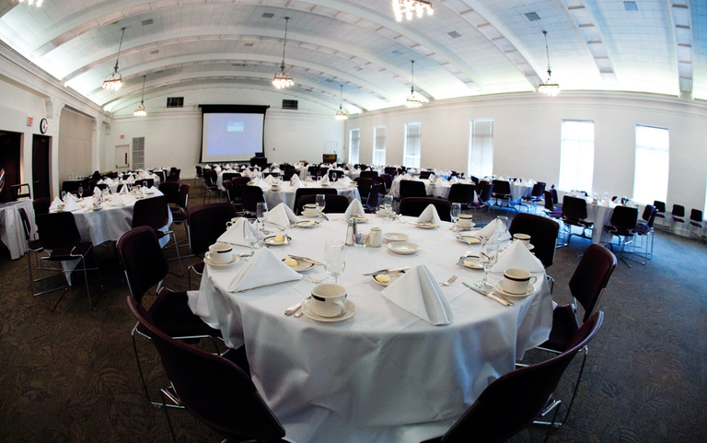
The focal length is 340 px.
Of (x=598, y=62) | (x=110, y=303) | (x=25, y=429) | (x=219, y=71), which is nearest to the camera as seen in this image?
(x=25, y=429)

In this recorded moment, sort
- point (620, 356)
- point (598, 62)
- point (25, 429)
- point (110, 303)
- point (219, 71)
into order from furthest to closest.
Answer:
point (219, 71) > point (598, 62) > point (110, 303) > point (620, 356) > point (25, 429)

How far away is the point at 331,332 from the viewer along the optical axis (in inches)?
51.3

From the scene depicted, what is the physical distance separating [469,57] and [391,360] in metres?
12.0

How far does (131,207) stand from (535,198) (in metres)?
9.72

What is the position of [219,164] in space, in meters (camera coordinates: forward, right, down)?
(19.78, -7.75, -3.30)

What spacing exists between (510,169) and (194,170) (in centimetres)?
1686

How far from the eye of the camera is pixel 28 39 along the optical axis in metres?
8.01

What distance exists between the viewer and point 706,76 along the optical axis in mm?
7605

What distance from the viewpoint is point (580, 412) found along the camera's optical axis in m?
2.25

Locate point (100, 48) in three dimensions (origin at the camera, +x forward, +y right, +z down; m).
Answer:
(10.52, -7.78, -5.33)

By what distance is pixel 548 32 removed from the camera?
8.64 m

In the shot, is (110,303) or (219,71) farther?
(219,71)

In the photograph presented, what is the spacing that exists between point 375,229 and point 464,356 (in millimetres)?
1208

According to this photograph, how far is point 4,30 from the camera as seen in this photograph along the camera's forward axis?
7.38 metres

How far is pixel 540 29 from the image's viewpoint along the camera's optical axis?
8.62m

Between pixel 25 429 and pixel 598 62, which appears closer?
pixel 25 429

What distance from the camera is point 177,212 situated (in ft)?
19.2

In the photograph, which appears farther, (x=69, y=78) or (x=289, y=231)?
(x=69, y=78)

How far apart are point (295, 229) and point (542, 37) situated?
952cm

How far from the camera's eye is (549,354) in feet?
9.41

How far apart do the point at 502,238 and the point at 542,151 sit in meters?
11.1

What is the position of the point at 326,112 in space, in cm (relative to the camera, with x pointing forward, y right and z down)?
(2225, -177, -707)
